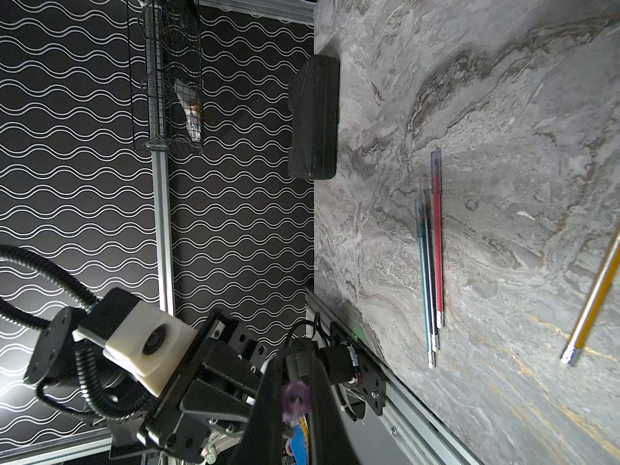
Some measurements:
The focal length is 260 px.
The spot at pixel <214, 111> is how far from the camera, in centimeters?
66.9 cm.
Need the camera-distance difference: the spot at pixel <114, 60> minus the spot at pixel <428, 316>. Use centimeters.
25.8 cm.
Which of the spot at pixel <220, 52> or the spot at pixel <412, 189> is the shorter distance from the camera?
The spot at pixel <412, 189>.
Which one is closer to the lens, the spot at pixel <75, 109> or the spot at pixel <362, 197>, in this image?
The spot at pixel <362, 197>.
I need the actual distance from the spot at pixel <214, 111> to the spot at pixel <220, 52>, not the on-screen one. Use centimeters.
14.2 cm.
